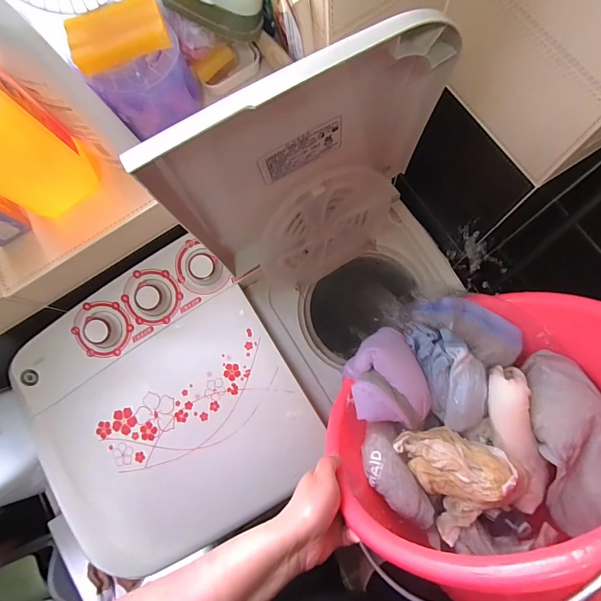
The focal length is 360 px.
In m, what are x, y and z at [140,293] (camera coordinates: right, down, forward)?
(-0.249, -0.011, 0.557)

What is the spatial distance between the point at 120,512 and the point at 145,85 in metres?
0.587

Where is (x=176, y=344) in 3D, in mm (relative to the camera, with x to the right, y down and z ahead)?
(-196, 70, 565)

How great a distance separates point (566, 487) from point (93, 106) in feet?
2.382

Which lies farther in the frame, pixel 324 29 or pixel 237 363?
pixel 237 363

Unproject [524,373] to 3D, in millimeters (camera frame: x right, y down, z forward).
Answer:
(305, 100, 489)

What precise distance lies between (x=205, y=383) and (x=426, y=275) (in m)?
0.407

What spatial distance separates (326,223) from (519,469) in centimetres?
41.2

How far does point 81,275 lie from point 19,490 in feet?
1.998

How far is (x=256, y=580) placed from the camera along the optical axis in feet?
1.034

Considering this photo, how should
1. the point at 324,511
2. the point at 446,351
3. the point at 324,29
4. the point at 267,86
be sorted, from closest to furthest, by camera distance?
1. the point at 267,86
2. the point at 324,511
3. the point at 324,29
4. the point at 446,351

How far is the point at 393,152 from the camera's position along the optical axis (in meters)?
0.526

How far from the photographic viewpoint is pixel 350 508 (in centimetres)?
36.8

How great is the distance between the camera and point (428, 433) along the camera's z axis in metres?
0.474

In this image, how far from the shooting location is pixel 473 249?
559 millimetres

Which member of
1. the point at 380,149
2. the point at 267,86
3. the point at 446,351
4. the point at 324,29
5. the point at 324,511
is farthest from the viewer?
the point at 380,149

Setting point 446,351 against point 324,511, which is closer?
point 324,511

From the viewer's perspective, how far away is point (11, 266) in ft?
1.654

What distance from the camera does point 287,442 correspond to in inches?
21.32

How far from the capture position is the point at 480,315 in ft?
1.678

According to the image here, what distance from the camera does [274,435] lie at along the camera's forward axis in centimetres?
54.3

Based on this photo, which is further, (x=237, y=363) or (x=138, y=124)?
(x=237, y=363)

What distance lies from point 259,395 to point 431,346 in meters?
0.263
